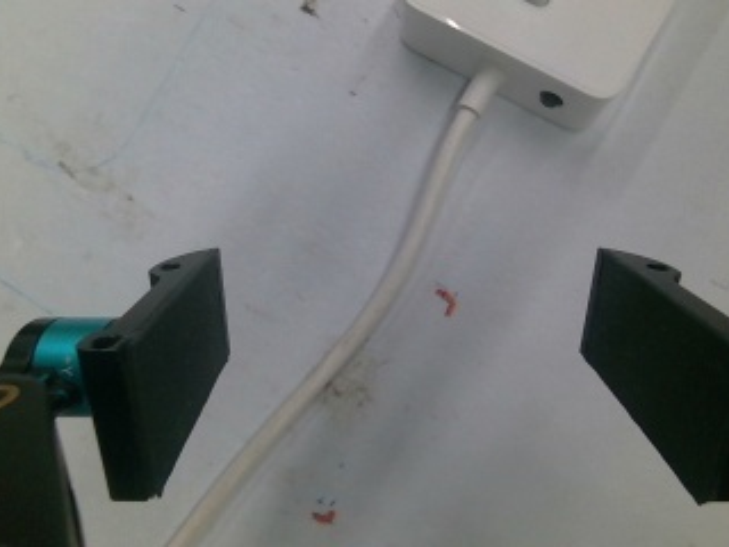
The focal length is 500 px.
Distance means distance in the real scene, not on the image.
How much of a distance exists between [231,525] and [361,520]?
52mm

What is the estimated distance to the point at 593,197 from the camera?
0.625 feet

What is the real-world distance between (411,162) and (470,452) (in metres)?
0.115

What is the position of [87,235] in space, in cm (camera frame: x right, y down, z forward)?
(-12.0, -1.6, 21.2)

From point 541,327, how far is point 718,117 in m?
0.105

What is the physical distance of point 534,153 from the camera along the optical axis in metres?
0.194

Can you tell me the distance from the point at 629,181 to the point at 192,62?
0.613 feet

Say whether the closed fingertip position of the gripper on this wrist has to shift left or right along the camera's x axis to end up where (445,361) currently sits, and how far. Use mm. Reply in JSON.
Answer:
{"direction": "right", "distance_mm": 22}

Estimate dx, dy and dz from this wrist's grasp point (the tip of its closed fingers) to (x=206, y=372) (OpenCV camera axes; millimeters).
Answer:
(-41, 12, -15)

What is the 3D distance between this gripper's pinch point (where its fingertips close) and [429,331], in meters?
0.083

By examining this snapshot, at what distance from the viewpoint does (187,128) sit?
0.211 m

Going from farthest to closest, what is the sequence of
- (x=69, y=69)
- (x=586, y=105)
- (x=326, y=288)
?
(x=69, y=69) > (x=326, y=288) > (x=586, y=105)

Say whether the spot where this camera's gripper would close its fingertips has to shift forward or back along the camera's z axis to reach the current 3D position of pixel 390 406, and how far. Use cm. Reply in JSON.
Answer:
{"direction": "forward", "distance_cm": 7.9}

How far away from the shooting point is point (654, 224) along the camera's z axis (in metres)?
0.187

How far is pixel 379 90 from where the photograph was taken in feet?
0.666

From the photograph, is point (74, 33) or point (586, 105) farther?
point (74, 33)

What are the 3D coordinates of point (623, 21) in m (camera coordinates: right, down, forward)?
(0.088, -0.085, 0.166)

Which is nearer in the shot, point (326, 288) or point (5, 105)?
point (326, 288)

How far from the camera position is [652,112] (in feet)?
0.626

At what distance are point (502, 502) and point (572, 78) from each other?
0.154m

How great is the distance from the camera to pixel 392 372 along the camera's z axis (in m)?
0.194

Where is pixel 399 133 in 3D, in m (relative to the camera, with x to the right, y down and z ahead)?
(0.014, -0.057, 0.201)

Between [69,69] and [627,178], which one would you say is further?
[69,69]

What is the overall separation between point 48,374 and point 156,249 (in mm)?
140

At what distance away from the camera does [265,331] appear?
0.657 ft

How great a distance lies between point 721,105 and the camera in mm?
188

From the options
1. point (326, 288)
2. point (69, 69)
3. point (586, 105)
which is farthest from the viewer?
point (69, 69)
